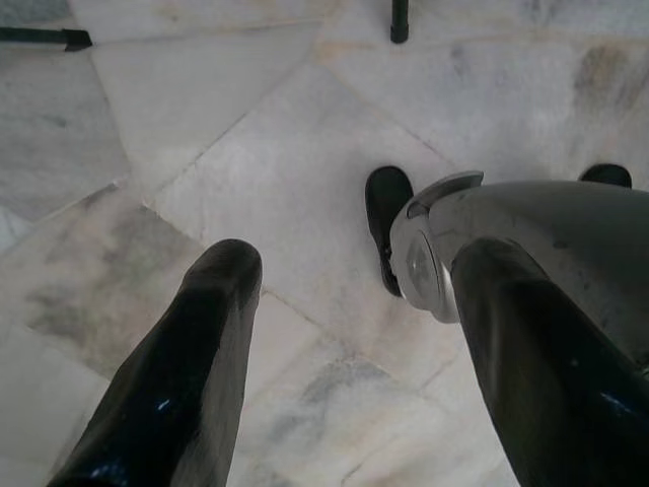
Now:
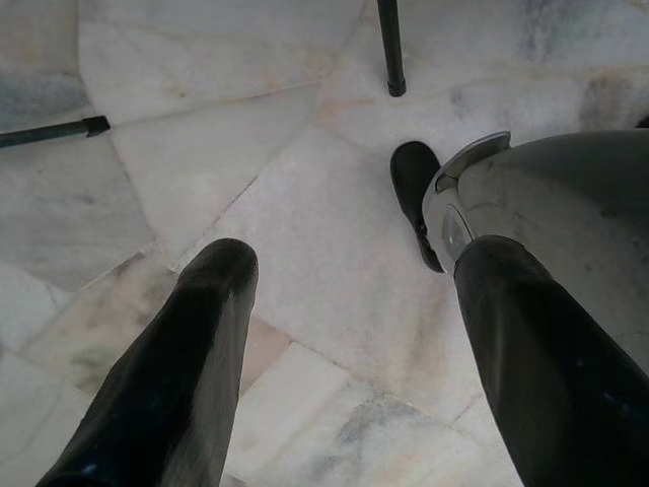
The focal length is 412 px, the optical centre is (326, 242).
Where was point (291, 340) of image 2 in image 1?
[265, 291]
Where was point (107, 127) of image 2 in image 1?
[89, 44]
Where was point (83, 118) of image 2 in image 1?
[63, 28]
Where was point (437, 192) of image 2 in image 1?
moved
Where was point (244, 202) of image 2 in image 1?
[229, 140]
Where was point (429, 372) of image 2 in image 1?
[402, 335]
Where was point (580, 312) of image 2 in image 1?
on the gripper
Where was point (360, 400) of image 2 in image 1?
[330, 359]
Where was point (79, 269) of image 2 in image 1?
[44, 196]
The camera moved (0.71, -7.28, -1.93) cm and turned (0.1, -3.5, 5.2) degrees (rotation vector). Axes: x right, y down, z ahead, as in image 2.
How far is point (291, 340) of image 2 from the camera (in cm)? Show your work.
Same point in image 1: (265, 291)
Lens distortion: small
With the camera's turn undone = (265, 291) rotated by (-0.1, 3.5, -5.2) degrees = (295, 296)
Shift in y = 296 - 340 = -44 px
Pixels from centre = 296 - 242 = 54 px
Depth = (focal length · move down - pixels from centre · move ahead) / shift = (412 · (-7.28) - 54 · (-1.93)) / (-44) = (-2999.36 - (-104.22)) / (-44) = -2895.14 / (-44) = 65.8 cm
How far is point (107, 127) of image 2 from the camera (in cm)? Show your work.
Same point in image 1: (89, 44)
Lens distortion: small
With the camera's turn undone = (89, 44) rotated by (-0.1, 3.5, -5.2) degrees = (105, 72)
Shift in y = 72 - 127 = -55 px
Pixels from centre = 72 - 242 = -170 px
Depth = (focal length · move down - pixels from centre · move ahead) / shift = (412 · (-7.28) - (-170) · (-1.93)) / (-55) = (-2999.36 - 328.1) / (-55) = -3327.46 / (-55) = 60.5 cm
